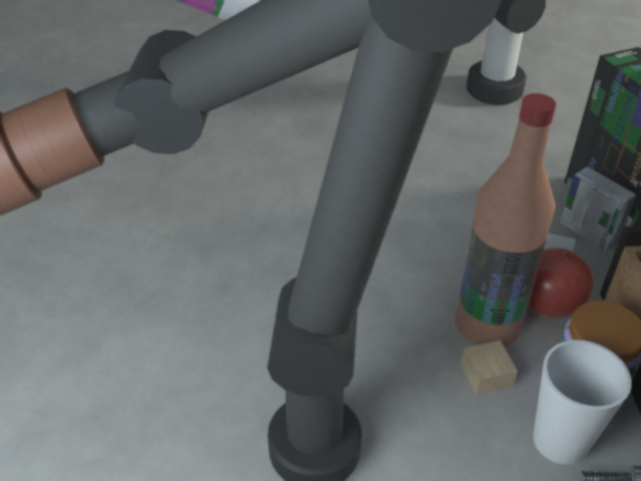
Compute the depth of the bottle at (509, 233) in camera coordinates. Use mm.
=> around 745 millimeters
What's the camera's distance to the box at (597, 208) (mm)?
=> around 958 millimeters
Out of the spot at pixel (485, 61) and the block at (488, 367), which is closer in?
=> the block at (488, 367)
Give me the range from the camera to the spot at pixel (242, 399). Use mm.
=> around 812 millimeters
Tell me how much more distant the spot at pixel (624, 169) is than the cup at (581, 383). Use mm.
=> around 198 millimeters
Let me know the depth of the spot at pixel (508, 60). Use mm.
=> around 1188 millimeters
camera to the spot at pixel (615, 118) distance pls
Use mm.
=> around 946 millimeters
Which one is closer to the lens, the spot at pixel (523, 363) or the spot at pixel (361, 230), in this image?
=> the spot at pixel (361, 230)
